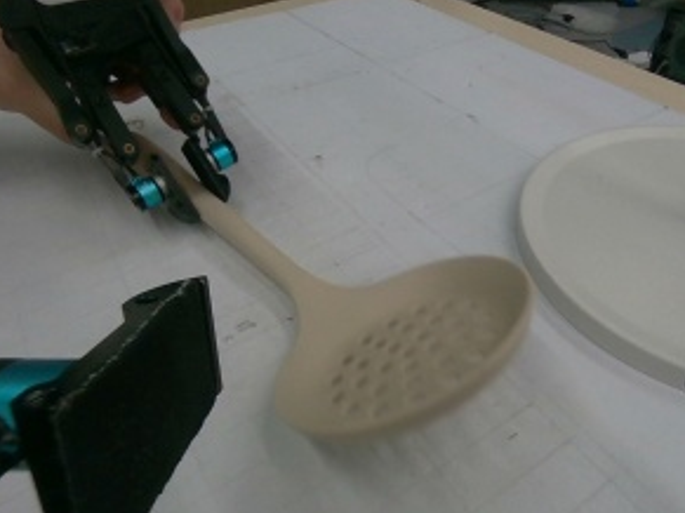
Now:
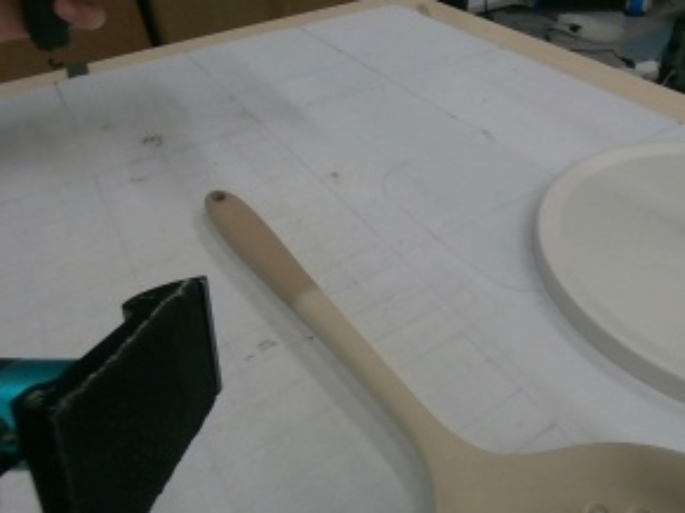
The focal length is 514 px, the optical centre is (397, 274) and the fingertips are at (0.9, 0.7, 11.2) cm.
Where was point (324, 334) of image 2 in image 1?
[305, 317]
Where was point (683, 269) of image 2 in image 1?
[664, 250]
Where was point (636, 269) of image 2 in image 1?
[617, 250]
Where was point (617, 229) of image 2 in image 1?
[600, 211]
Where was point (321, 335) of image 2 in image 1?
[301, 317]
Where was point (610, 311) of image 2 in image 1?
[591, 292]
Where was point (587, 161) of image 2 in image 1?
[571, 144]
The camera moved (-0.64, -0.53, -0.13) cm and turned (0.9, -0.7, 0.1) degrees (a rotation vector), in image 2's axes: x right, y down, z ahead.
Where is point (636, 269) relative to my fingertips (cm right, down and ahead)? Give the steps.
Same point in image 1: (617, 250)
Lens distortion: small
Corrected for the turn = (617, 250) rotated by (-0.9, 0.7, -0.1) degrees = (624, 258)
Parallax in x = 624 − 636 = -12 px
Pixels from centre = 624 − 397 = 227 px
Depth = (focal length × move right − pixels from centre × move ahead) ÷ parallax = (514 × (-0.64) − 227 × (-0.13)) ÷ (-12) = (-328.96 − (-29.51)) ÷ (-12) = -299.45 ÷ (-12) = 25.0 cm
Right of the camera = (x − centre x) × depth ÷ focal length = (636 − 397) × 25.0 ÷ 514 = 11.6 cm
Down from the camera = (y − centre y) × depth ÷ focal length = (269 − 274) × 25.0 ÷ 514 = -0.2 cm
Offset = (right, down, depth) − fingertips = (11.6, -0.2, 25.0) − (0.9, 0.7, 11.2) = (10.7, -0.9, 13.8) cm
Between the fingers? no
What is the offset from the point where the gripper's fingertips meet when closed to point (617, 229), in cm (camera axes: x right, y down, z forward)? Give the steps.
Same point in image 1: (600, 211)
Lens distortion: small, but there's too little parallax to triangulate reliably
Depth by eye ≈ 27.3 cm
Right of the camera = (x − centre x) × depth ÷ focal length = (617 − 397) × 27.3 ÷ 514 = 11.7 cm
Down from the camera = (y − centre y) × depth ÷ focal length = (229 − 274) × 27.3 ÷ 514 = -2.4 cm
Offset = (right, down, depth) − fingertips = (11.7, -2.4, 27.3) − (0.9, 0.7, 11.2) = (10.8, -3.1, 16.1) cm
Between the fingers? no
